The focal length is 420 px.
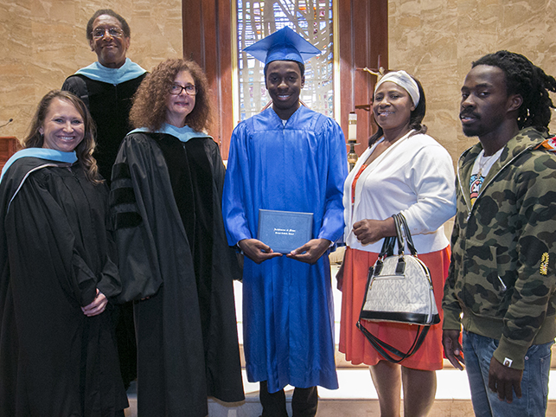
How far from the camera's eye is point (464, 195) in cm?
149

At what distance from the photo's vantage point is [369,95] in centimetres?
653

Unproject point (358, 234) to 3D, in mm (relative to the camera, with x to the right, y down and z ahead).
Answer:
(343, 109, 1787)

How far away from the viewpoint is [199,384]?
80.2 inches

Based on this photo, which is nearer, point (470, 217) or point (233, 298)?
point (470, 217)

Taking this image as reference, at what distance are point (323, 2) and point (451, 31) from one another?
1991 mm

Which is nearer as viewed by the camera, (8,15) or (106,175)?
(106,175)

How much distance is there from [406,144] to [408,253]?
0.47m

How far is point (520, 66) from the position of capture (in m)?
1.36

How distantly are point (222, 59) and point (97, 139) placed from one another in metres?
4.64

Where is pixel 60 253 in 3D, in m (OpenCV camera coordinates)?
(-0.96, 0.20, 1.83)

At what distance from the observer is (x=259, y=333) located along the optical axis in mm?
2122

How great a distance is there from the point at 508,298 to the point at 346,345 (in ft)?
2.79

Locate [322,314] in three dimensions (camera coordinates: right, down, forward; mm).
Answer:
(223, 538, 2118)

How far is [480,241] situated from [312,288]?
945 mm

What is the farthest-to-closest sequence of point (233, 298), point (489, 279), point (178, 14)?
point (178, 14)
point (233, 298)
point (489, 279)

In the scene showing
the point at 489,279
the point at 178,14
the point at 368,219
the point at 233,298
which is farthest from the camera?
the point at 178,14

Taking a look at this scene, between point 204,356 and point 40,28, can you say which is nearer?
point 204,356

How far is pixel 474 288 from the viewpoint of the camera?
1.39m

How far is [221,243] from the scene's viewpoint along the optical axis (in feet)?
7.13

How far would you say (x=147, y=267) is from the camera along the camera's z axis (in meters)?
1.95

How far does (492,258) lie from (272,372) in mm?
1234

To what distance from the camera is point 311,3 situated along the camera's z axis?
21.6 feet
